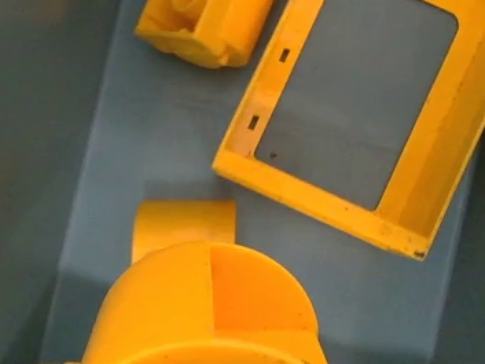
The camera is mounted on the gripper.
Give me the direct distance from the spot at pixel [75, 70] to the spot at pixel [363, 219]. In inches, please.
Roughly 3.7 inches in a straight line.

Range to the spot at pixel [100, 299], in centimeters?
18.1 centimeters.

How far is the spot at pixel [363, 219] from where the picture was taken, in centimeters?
The depth is 15.3 centimeters.

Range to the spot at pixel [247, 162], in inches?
Approximately 6.0 inches.

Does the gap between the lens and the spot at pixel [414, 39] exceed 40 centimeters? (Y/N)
N

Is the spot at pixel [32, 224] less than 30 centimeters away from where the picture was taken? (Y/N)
Y

